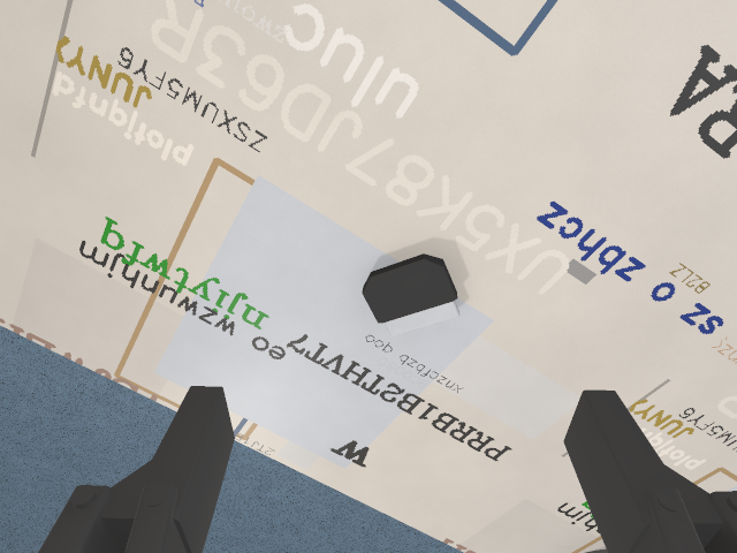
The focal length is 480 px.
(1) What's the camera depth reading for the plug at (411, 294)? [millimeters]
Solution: 215 mm.
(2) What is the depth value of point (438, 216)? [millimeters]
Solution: 203 mm.
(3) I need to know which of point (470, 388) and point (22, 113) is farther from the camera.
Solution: Point (470, 388).
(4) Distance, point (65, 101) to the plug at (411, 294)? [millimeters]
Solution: 165 mm.
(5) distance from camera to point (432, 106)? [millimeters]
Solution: 181 mm.
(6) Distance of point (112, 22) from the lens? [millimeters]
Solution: 178 mm.
